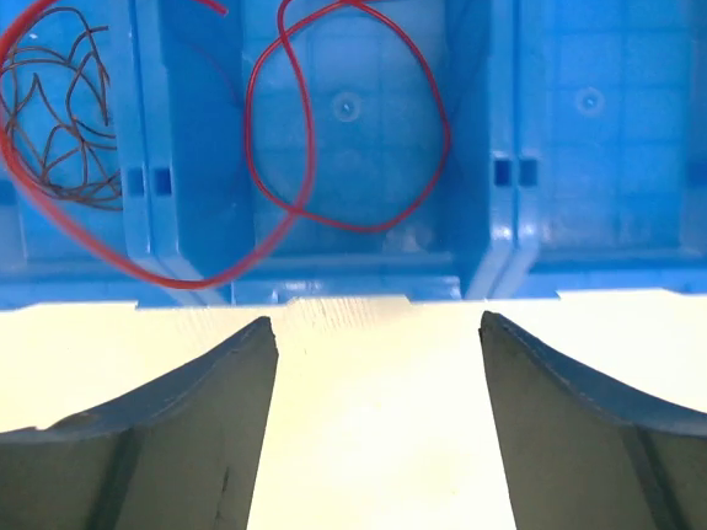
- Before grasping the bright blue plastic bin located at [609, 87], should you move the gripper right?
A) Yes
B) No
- A
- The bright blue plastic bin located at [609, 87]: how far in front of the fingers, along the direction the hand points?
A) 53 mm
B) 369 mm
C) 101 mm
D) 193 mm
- D
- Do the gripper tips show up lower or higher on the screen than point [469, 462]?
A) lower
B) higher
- B
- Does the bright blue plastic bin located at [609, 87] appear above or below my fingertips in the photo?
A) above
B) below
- A
